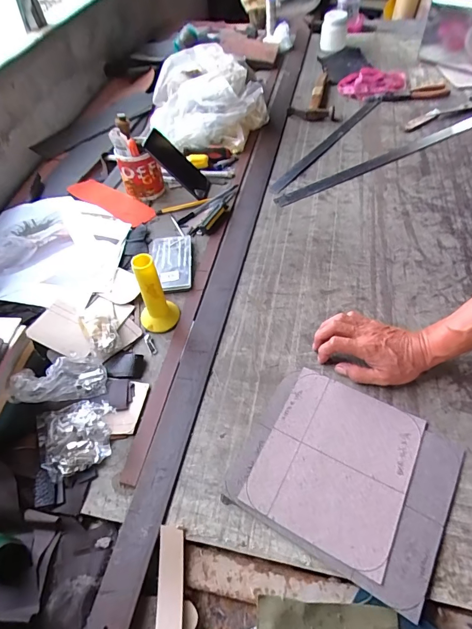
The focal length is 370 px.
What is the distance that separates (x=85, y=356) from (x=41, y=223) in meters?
0.347

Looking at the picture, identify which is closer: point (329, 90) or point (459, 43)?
point (329, 90)

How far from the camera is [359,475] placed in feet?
1.427

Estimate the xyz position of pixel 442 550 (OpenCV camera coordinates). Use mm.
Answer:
(213, 243, 387)

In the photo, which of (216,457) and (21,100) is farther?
(21,100)

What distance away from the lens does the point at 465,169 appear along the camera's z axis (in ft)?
2.603

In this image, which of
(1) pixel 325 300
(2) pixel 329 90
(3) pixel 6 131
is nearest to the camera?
(1) pixel 325 300

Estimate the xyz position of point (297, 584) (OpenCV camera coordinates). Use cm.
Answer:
(6.3, 28.0, 38.8)

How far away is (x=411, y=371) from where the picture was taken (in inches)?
18.92

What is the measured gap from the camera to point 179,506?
16.93 inches

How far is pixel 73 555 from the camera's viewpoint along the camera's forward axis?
0.417 m

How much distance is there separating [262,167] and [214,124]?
160 mm

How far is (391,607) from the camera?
0.358 metres

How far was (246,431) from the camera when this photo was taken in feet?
1.572

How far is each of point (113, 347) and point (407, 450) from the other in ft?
1.364

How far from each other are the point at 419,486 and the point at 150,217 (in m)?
0.635

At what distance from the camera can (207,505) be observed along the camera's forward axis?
1.411 ft

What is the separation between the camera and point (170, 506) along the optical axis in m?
0.431

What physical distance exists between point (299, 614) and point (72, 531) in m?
0.262

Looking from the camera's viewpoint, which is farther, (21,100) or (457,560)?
(21,100)

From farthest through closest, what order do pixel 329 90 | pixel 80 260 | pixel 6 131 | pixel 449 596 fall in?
pixel 329 90 > pixel 6 131 > pixel 80 260 > pixel 449 596

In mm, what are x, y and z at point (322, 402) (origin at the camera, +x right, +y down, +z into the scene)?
(113, 114, 489)

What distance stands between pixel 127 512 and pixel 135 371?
0.183 metres
